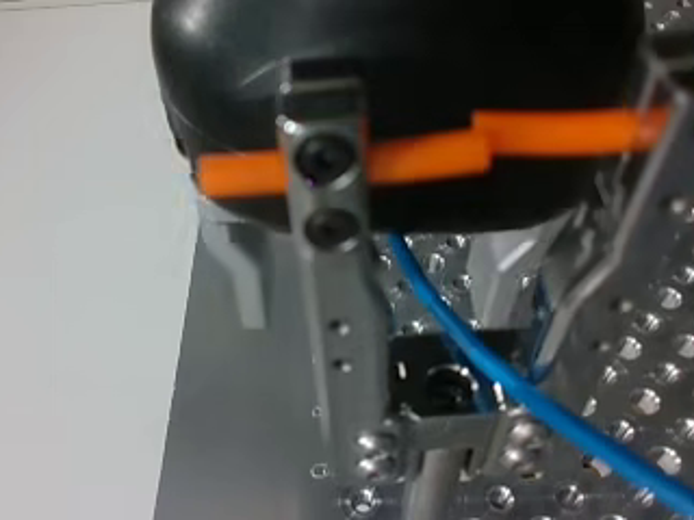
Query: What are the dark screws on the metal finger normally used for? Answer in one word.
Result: Fastening
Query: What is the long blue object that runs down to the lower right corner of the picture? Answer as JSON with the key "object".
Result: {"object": "blue cable or tube"}
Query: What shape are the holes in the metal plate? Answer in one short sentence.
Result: The holes are round.
Query: Distance from camera to the spot at pixel <692, 391>: does it exceed 300 millimetres?
Result: No.
